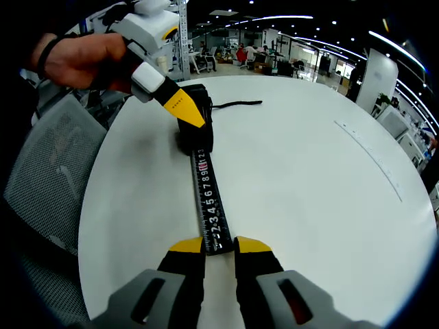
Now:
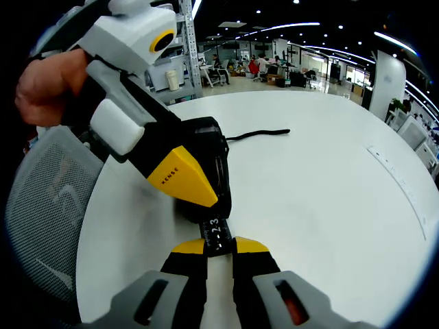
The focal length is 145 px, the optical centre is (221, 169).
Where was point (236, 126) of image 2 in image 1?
[220, 99]
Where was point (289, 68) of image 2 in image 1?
[277, 58]
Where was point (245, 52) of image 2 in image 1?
[234, 40]
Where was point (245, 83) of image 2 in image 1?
[232, 70]
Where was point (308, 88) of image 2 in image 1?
[295, 78]
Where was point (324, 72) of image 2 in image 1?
[313, 63]
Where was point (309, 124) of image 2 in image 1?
[281, 100]
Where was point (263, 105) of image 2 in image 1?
[244, 86]
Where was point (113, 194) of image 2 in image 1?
[120, 148]
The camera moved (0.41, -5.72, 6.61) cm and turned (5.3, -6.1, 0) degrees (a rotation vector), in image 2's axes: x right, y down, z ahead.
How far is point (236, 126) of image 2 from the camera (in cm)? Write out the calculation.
Same point in image 1: (220, 99)
Lens distortion: too large to triangulate
Depth ≈ 28.5 cm
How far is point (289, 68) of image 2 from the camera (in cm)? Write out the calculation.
Same point in image 1: (277, 58)
Lens distortion: too large to triangulate
Depth ≈ 338.1 cm
